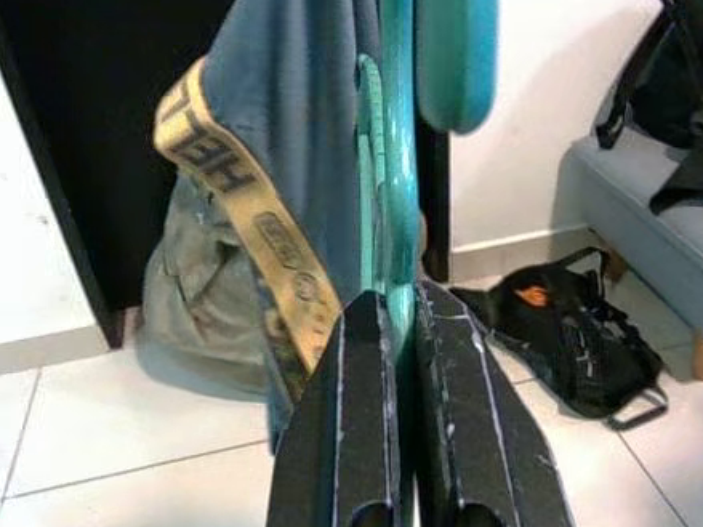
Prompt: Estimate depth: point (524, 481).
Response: about 6.9 centimeters

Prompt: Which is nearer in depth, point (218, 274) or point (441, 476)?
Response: point (441, 476)

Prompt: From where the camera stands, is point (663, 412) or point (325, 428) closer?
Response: point (325, 428)

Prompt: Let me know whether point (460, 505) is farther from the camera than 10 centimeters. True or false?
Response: false

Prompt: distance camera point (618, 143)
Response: about 128.9 centimeters

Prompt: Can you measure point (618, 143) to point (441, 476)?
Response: about 135.8 centimeters

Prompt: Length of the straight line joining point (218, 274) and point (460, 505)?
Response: about 106.9 centimeters

